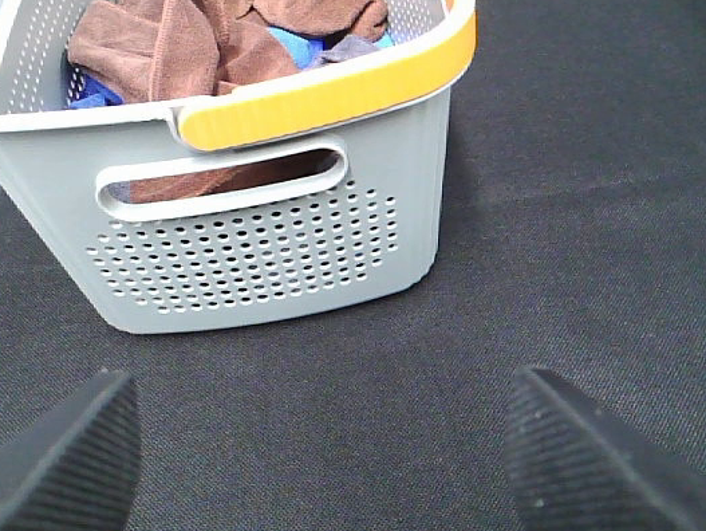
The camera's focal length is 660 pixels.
The distance from the camera to the spot at pixel (x=224, y=354) minus the distance to the grey basket at pixel (x=271, y=251) comes out to 55 mm.
In this image, the depth of the spot at pixel (x=650, y=126) is roughly 520 mm.
Of the spot at pixel (x=351, y=70) and the spot at pixel (x=60, y=309), the camera is farther from the spot at pixel (x=60, y=309).
Of the spot at pixel (x=543, y=474) and the spot at pixel (x=687, y=311), the more distant from the viewpoint is the spot at pixel (x=687, y=311).
The spot at pixel (x=651, y=189) appears at a camera distance of 480 mm.
Straight-line distance, the spot at pixel (x=351, y=70) to the grey basket at pixel (x=271, y=251): 124 mm.
